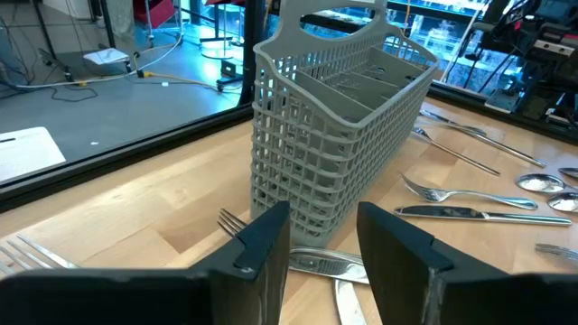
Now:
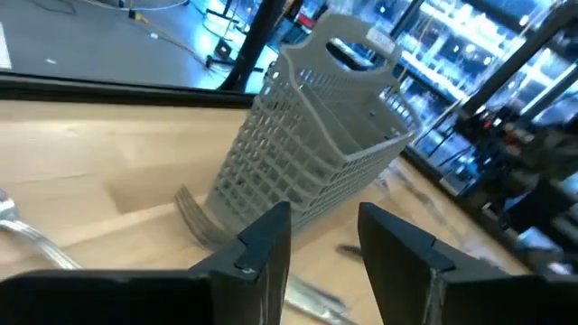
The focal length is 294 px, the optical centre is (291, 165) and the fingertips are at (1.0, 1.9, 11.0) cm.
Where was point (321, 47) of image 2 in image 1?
[295, 29]
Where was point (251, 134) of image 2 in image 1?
[264, 140]
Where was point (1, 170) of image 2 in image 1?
[75, 250]
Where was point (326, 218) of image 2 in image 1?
[373, 188]
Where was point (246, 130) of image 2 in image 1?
[258, 137]
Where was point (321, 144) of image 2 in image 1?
[327, 122]
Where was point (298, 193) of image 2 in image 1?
[327, 177]
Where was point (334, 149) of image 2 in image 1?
[341, 122]
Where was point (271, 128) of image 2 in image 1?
[278, 127]
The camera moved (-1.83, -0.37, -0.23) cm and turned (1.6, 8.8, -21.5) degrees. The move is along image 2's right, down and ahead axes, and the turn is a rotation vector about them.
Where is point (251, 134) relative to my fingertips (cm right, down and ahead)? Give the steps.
Same point in image 1: (264, 140)
Lens distortion: small
Without the rotation = (264, 140) rotated by (-1.6, -8.8, 21.5) degrees = (229, 131)
Shift in x = 229 - 251 = -22 px
Pixels from centre = 229 - 291 = -62 px
Depth = (focal length · move right - pixels from centre · move ahead) / shift = (294 · (-1.83) - (-62) · (-0.23)) / (-22) = (-538.02 - 14.26) / (-22) = -552.28 / (-22) = 25.1 cm
Right of the camera = (x - centre x) · depth / focal length = (251 - 291) · 25.1 / 294 = -3.4 cm
Down from the camera = (y - centre y) · depth / focal length = (134 - 165) · 25.1 / 294 = -2.6 cm
Offset = (right, down, depth) - fingertips = (-3.4, -2.6, 25.1) - (1.0, 1.9, 11.0) = (-4.4, -4.5, 14.1) cm
Is that point where the fingertips would close? no
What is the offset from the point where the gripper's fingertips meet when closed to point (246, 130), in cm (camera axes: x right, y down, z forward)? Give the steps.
Same point in image 1: (258, 137)
Lens distortion: small
Without the rotation = (258, 137) rotated by (-1.6, -8.8, 21.5) degrees = (224, 126)
Shift in x = 224 - 246 = -22 px
Pixels from centre = 224 - 291 = -67 px
Depth = (focal length · move right - pixels from centre · move ahead) / shift = (294 · (-1.83) - (-67) · (-0.23)) / (-22) = (-538.02 - 15.41) / (-22) = -553.43 / (-22) = 25.2 cm
Right of the camera = (x - centre x) · depth / focal length = (246 - 291) · 25.2 / 294 = -3.9 cm
Down from the camera = (y - centre y) · depth / focal length = (130 - 165) · 25.2 / 294 = -3.0 cm
Offset = (right, down, depth) - fingertips = (-3.9, -3.0, 25.2) - (1.0, 1.9, 11.0) = (-4.9, -4.9, 14.2) cm
Is that point where the fingertips would close? no
